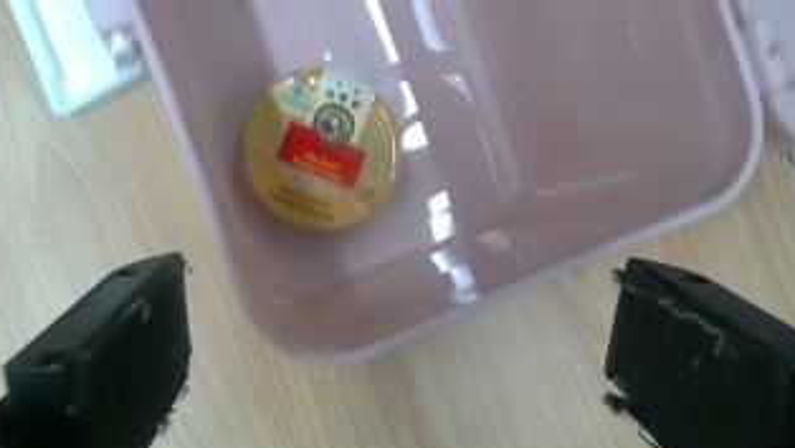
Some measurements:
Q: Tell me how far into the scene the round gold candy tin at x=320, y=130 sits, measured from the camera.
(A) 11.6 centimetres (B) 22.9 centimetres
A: B
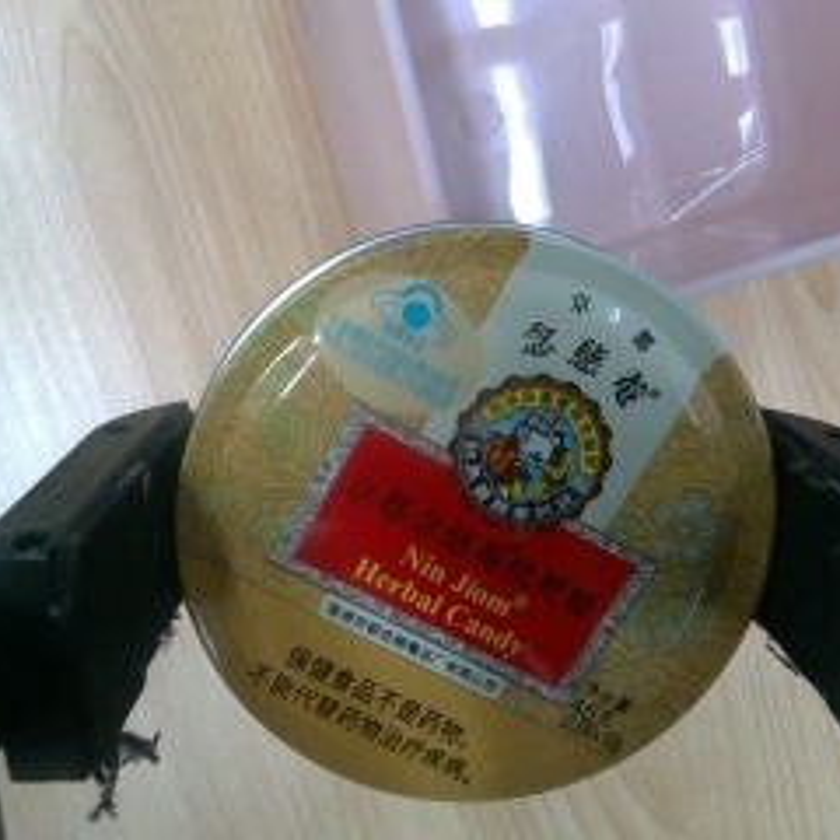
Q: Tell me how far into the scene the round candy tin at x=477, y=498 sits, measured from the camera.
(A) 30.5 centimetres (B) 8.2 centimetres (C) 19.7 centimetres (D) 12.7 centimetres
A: B
